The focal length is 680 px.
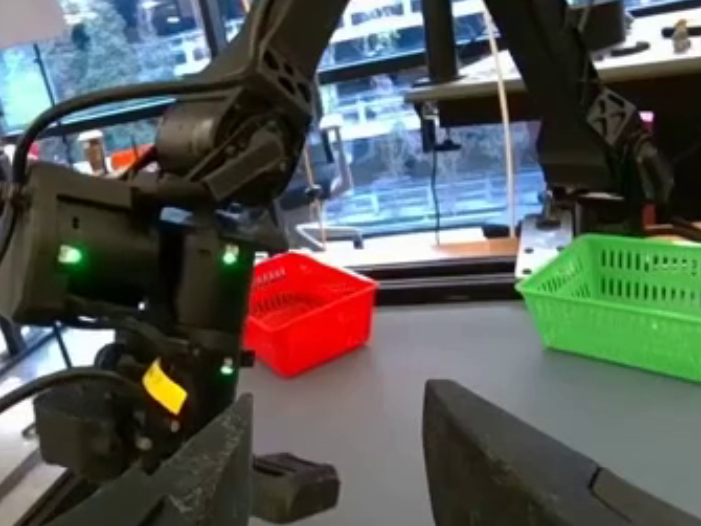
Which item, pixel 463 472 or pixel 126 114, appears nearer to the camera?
pixel 463 472

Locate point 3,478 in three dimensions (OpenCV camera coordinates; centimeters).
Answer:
(-108.2, 67.2, 195.4)

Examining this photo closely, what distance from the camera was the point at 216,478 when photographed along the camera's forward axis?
72mm

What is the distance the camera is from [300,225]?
260.6cm

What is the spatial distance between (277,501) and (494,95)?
2.719 ft

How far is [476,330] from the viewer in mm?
609

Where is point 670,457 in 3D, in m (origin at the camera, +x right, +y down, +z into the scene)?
(0.186, 0.115, 0.419)

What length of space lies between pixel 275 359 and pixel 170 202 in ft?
0.88

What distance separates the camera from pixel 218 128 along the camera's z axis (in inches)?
13.30

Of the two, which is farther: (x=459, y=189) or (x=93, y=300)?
(x=459, y=189)

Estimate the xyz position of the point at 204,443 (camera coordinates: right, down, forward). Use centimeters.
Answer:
(-1.8, 2.2, 8.1)

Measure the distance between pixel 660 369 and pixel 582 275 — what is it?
0.12m

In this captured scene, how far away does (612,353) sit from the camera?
0.52 meters

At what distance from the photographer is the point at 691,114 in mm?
896

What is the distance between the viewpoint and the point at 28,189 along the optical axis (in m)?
0.30

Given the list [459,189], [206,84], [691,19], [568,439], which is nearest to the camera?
[206,84]

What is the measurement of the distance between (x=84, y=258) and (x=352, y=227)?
10.164 ft

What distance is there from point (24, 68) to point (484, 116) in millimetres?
3031

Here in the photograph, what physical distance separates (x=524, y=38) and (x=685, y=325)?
234 mm

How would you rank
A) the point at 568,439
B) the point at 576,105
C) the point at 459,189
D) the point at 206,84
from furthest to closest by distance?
the point at 459,189 > the point at 576,105 > the point at 568,439 > the point at 206,84

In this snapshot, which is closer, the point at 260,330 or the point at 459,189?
the point at 260,330

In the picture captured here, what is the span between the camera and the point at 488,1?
1.698ft

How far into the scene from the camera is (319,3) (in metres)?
0.38
